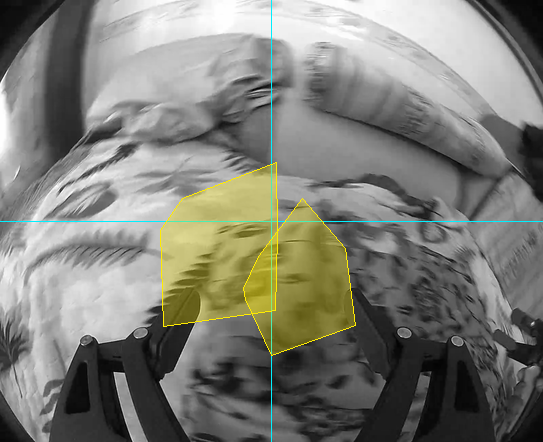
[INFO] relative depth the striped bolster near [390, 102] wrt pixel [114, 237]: 17.4 cm
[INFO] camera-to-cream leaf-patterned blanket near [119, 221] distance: 21.8 cm
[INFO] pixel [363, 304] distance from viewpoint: 9.1 cm
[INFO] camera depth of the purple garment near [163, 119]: 37.9 cm
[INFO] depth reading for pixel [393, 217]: 34.7 cm
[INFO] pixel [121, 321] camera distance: 13.2 cm
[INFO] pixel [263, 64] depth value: 46.7 cm
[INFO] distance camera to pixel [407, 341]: 6.1 cm
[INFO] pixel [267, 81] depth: 45.9 cm
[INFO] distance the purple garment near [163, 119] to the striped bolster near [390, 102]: 53.7 cm
